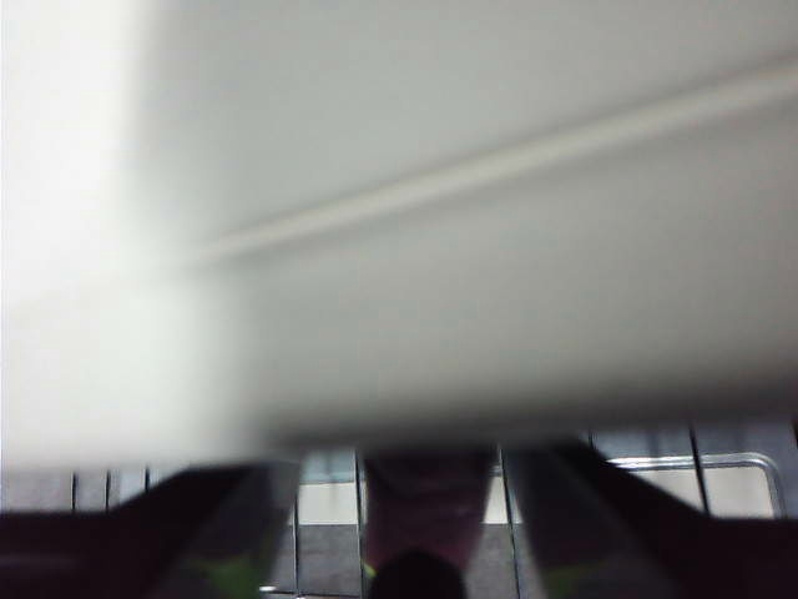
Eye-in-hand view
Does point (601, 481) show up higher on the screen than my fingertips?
no

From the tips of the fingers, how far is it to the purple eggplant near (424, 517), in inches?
2.0

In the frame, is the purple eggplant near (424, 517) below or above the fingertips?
below

